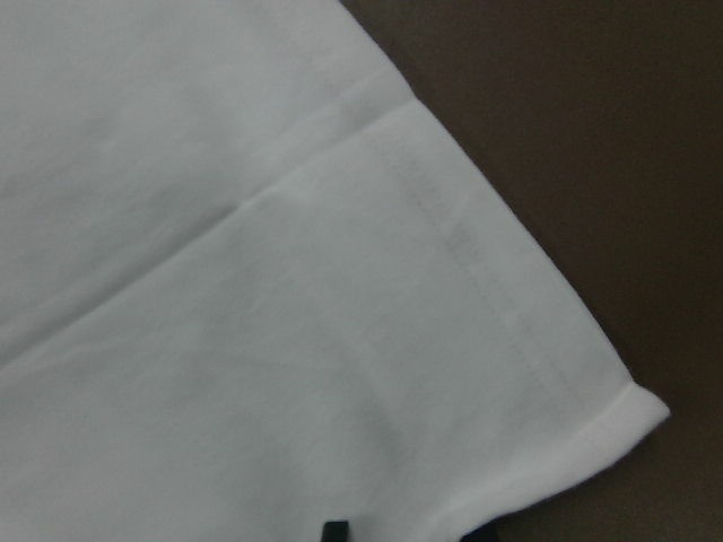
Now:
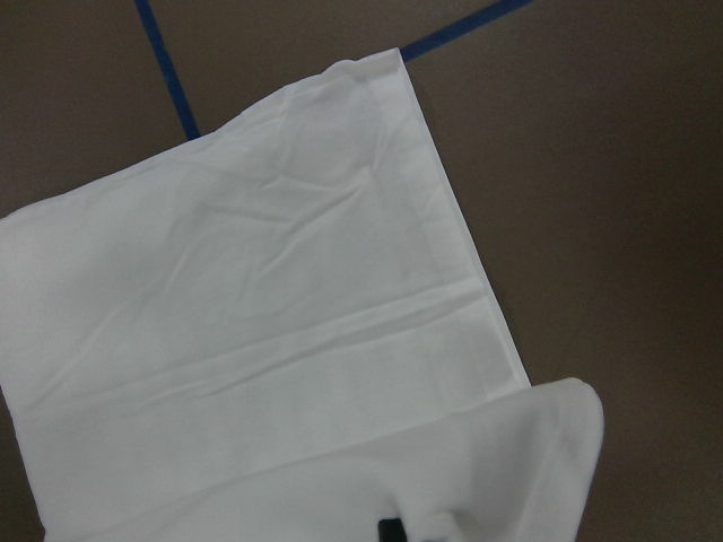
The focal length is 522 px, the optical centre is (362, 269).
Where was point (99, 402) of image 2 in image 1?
out of view
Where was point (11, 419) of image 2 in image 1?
out of view
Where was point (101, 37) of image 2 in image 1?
out of view
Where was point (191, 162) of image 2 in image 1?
out of view
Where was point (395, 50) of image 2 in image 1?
out of view
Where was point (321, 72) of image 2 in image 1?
out of view
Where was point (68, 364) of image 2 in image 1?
out of view
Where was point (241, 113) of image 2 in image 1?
out of view
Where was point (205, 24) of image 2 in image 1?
out of view
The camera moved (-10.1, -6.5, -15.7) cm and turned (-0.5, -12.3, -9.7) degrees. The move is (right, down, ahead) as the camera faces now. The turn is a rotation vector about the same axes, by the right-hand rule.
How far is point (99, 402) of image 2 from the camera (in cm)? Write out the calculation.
In image 1: out of view, so can't triangulate
Depth by eye ≈ 36.6 cm
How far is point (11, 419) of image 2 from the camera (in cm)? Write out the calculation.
In image 1: out of view, so can't triangulate
Depth by eye ≈ 37.9 cm
